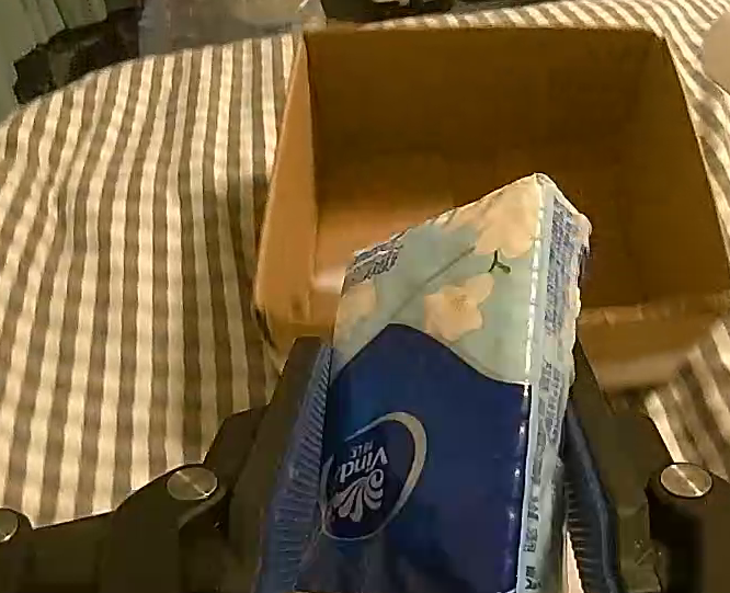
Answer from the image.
Is the surface at (x=415, y=172) less than 10 in away from where the picture was taken? Reply YES or NO.
NO
How much farther off is the surface at (x=210, y=21) than the surface at (x=373, y=182)?
47.6 in
In this photo, does the surface at (x=67, y=43) lie less than 50 in from the point the shot was taken from? Reply YES or NO.
NO
